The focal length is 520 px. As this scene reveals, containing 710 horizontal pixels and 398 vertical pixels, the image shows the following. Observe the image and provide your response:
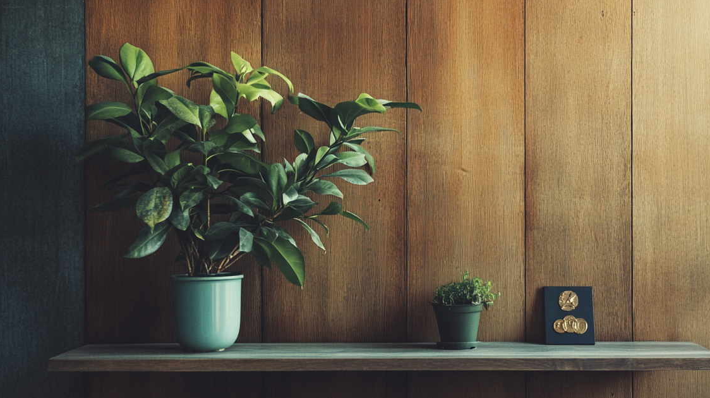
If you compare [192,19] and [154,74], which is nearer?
[154,74]

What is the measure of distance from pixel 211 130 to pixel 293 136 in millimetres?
245

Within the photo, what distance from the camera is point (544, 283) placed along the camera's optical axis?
1552mm

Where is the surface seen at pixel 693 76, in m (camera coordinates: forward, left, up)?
(1.54, -1.05, 0.38)

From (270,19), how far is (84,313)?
1.06 metres

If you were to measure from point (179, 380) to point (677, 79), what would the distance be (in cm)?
178

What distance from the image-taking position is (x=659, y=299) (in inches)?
59.9

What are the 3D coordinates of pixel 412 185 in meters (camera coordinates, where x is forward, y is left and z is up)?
(1.59, -0.18, 0.04)

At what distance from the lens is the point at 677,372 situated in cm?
151

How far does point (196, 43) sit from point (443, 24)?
768 millimetres

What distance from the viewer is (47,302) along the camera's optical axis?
149 cm

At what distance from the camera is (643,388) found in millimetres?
1513

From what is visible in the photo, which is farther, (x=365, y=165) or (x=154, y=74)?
(x=365, y=165)

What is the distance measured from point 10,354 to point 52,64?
2.59ft

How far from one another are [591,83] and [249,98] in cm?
103

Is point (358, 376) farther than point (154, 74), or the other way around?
point (358, 376)

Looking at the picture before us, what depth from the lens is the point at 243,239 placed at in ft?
4.19

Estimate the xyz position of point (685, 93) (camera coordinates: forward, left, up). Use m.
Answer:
(1.54, -1.02, 0.33)

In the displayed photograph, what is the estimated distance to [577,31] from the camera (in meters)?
1.57

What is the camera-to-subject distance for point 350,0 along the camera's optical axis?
63.8 inches

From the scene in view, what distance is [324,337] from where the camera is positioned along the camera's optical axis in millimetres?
1582
